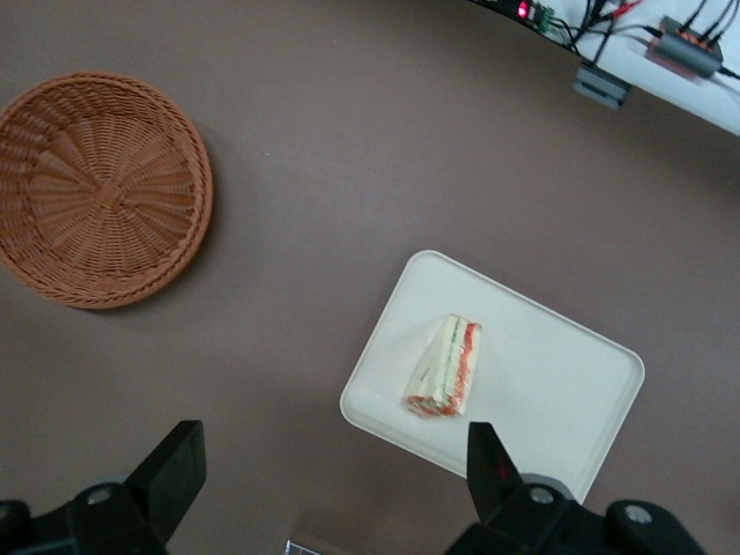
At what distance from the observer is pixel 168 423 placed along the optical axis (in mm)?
613

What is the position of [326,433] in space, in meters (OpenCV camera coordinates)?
(-0.065, 0.208, 0.622)

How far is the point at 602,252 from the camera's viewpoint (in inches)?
24.91

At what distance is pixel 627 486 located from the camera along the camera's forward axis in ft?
2.094

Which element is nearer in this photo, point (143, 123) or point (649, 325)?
point (143, 123)

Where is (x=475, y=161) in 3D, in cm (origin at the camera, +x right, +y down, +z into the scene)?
(14.3, -17.0, 62.5)

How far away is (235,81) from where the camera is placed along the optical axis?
610 mm

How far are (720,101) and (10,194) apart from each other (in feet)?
3.065

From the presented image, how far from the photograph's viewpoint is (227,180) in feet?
2.003

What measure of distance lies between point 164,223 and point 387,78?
362 millimetres

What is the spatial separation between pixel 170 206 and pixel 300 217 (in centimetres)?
17.1

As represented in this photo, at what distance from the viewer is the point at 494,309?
0.627 metres

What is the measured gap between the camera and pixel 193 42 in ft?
1.992

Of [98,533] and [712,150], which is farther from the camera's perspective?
[712,150]

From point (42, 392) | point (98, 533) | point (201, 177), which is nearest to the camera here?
point (98, 533)

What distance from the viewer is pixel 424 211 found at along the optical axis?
62.3cm

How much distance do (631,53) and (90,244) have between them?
0.756 metres

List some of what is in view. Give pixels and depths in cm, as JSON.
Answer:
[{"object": "cream tray", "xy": [544, 383], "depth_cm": 63.1}, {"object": "sandwich", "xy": [445, 368], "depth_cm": 54.9}, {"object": "reddish-brown wicker basket", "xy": [102, 186], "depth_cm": 59.0}]
